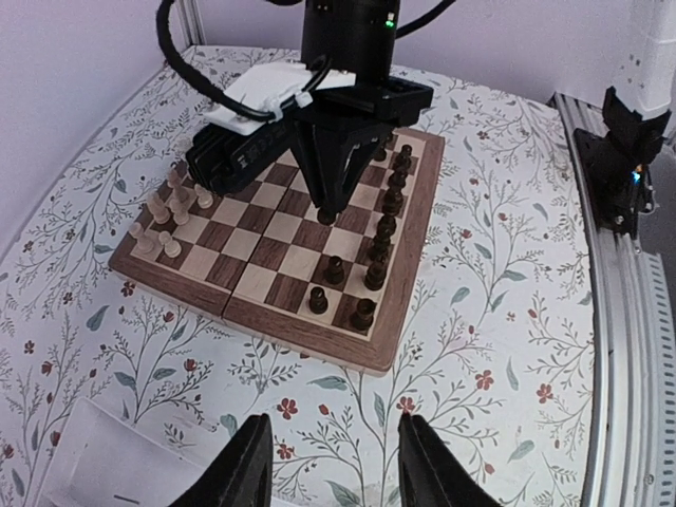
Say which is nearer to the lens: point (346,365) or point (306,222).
point (346,365)
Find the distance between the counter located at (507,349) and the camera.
0.294 m
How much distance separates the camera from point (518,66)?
0.529 m
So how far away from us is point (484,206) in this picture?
0.383 m
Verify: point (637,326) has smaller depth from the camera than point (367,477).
no
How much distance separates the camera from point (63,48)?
0.369 m
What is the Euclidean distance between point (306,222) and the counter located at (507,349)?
0.221 m
